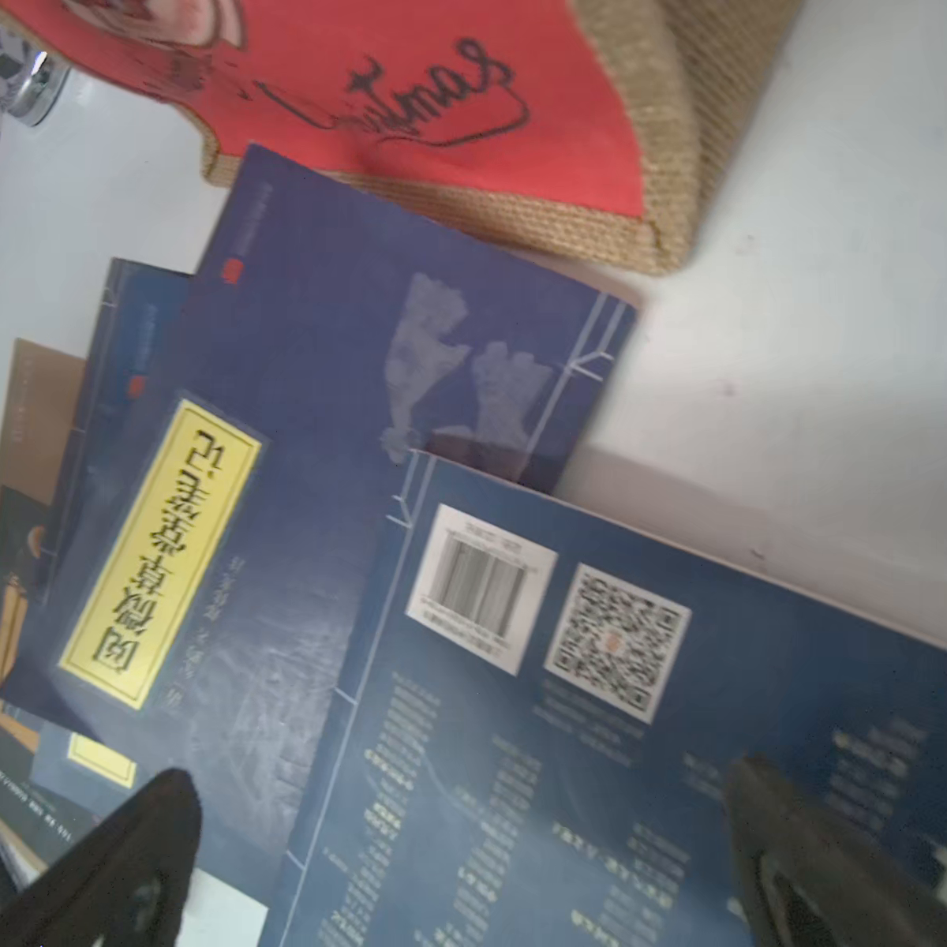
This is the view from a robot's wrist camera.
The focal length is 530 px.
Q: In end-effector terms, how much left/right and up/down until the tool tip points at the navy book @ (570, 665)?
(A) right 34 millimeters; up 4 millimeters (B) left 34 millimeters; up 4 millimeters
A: A
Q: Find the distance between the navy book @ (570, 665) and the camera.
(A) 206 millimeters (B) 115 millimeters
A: B
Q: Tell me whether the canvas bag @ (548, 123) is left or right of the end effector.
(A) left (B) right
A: B
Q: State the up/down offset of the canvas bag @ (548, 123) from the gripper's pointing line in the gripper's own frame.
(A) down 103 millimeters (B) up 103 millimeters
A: B
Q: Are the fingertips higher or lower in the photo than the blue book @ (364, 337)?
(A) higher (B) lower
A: B
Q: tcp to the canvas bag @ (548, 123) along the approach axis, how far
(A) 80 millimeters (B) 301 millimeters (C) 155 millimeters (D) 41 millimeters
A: A
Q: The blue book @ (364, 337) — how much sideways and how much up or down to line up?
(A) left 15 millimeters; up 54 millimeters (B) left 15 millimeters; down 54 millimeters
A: A
